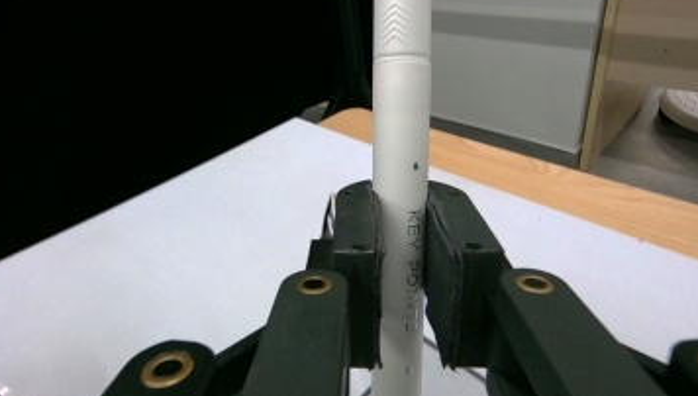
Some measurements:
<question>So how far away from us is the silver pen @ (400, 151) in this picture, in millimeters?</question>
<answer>90 millimeters</answer>
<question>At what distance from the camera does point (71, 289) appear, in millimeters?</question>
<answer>346 millimeters</answer>
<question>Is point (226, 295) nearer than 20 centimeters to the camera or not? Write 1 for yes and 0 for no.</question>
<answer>0</answer>
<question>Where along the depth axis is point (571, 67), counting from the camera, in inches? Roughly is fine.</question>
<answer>49 inches</answer>
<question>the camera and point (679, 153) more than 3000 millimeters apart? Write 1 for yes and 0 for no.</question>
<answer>0</answer>
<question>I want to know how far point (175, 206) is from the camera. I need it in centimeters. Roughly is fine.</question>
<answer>43 centimeters</answer>
